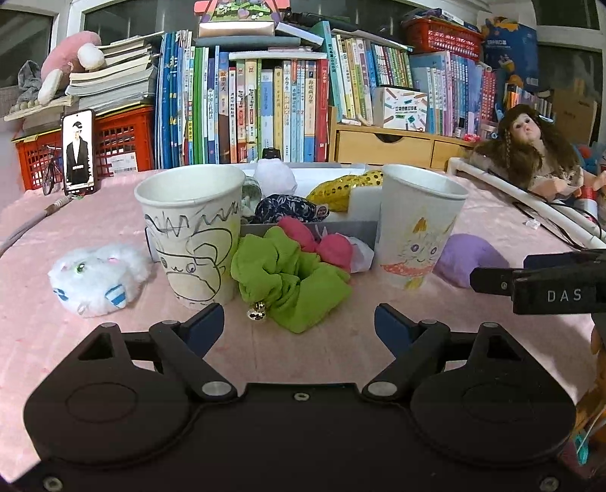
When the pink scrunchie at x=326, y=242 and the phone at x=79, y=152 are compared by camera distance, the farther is the phone.
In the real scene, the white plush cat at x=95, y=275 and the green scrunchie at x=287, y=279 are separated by 138 millimetres, point to point.
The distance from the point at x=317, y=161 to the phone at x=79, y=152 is 498 millimetres.
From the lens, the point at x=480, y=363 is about 61 millimetres away.
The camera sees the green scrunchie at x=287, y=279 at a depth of 181 millimetres.
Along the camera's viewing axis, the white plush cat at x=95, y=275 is 160 millimetres out.
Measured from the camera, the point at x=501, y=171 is 452 millimetres away.
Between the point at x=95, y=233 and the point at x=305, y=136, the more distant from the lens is the point at x=305, y=136.
